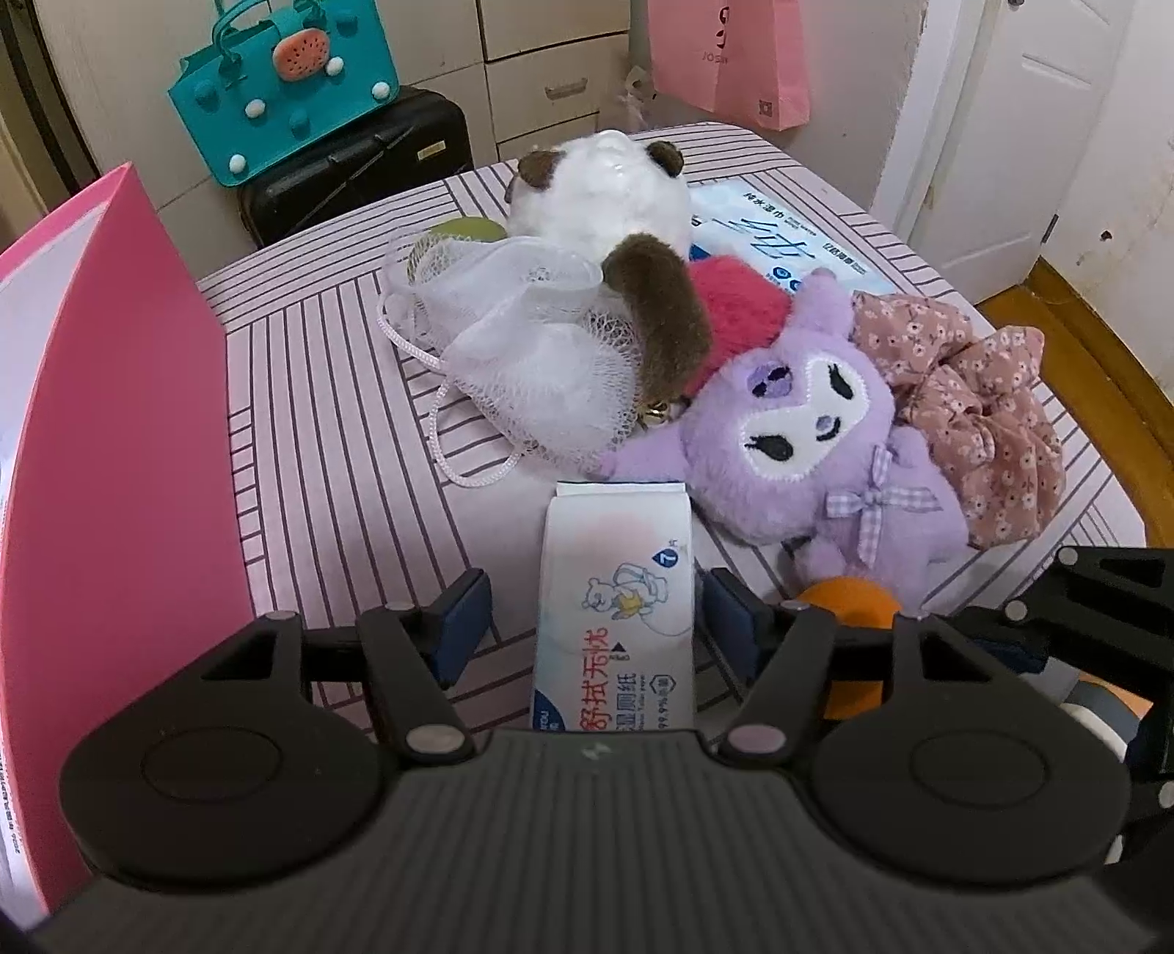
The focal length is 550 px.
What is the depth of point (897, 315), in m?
0.166
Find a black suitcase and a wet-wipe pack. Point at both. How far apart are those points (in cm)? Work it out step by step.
Black suitcase: at (409, 144), depth ≈ 64.8 cm
Wet-wipe pack: at (613, 667), depth ≈ 12.7 cm
Gap in the image plane ≈ 54.9 cm
Depth gap = 64.8 - 12.7 = 52.1 cm
Total distance = sqrt(gap in the image plane^2 + depth gap^2) = sqrt(54.9^2 + 52.1^2) = 75.7 cm
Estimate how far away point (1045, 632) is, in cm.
10.6
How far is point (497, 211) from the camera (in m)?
0.269
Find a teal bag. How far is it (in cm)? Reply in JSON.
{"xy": [271, 87], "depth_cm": 49.1}
